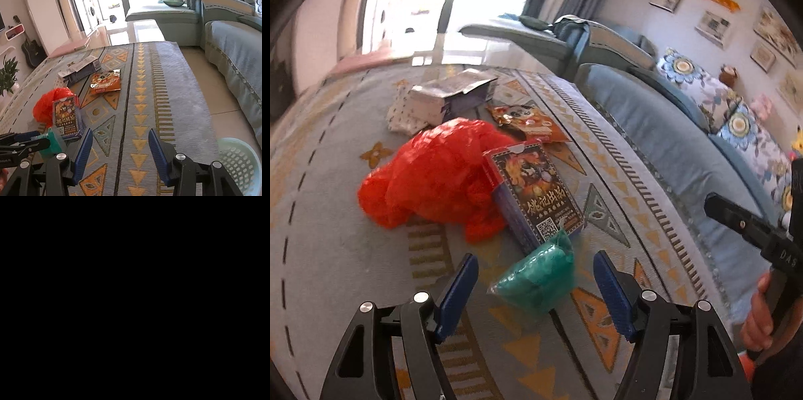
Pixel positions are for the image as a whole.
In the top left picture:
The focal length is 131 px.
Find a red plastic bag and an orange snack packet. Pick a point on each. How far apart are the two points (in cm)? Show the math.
Red plastic bag: pixel (47, 102), depth ≈ 26.1 cm
Orange snack packet: pixel (105, 82), depth ≈ 33.0 cm
Difference across the image ≈ 13.4 cm
Depth difference = 33.0 - 26.1 = 6.9 cm
Straight-line distance = sqrt(difference across the image^2 + depth difference^2) = sqrt(13.4^2 + 6.9^2) = 15.1 cm
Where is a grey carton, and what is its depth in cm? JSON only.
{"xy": [81, 70], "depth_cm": 37.2}
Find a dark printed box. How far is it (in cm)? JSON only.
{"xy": [66, 118], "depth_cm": 23.8}
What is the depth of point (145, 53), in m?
0.430
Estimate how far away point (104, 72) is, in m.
0.374
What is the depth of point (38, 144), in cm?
16.4
